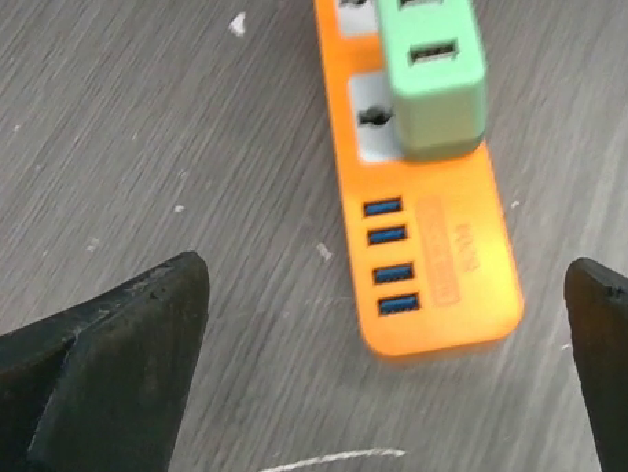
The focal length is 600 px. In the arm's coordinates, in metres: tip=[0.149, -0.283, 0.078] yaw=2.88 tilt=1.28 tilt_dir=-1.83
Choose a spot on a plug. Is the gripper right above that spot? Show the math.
Plug: at (432, 58)
Going straight down, the gripper lands at: (390, 299)
Offset right in the image ≈ 0.012 m
Offset up in the image ≈ 0.051 m
Image right, in the arm's axes = (cos(yaw), sin(yaw)) = (cos(2.88), sin(2.88)) = (-0.966, 0.259)
Image up, in the arm's axes = (-sin(yaw), cos(yaw)) = (-0.259, -0.966)
Move = offset right · image right + offset up · image up = 0.012 · (-0.966, 0.259) + 0.051 · (-0.259, -0.966) = (-0.025, -0.046) m
New position = tip + move = (0.149, -0.283) + (-0.025, -0.046) = (0.124, -0.329) m
Distance to move = √((-0.025)² + (-0.046)²) = 0.052 m
Lined up (within 0.02 m)? 0.052 ≥ 0.02, so no
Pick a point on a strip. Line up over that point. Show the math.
Strip: at (426, 226)
Going straight down, the gripper lands at: (390, 299)
Offset right in the image ≈ 0.011 m
Offset up in the image ≈ 0.022 m
Image right, in the arm's axes = (cos(yaw), sin(yaw)) = (cos(2.88), sin(2.88)) = (-0.966, 0.259)
Image up, in the arm's axes = (-sin(yaw), cos(yaw)) = (-0.259, -0.966)
Move = offset right · image right + offset up · image up = 0.011 · (-0.966, 0.259) + 0.022 · (-0.259, -0.966) = (-0.016, -0.018) m
New position = tip + move = (0.149, -0.283) + (-0.016, -0.018) = (0.133, -0.301) m
Distance to move = √((-0.016)² + (-0.018)²) = 0.024 m
Already lined up (within 0.02 m)? 0.024 ≥ 0.02, so no
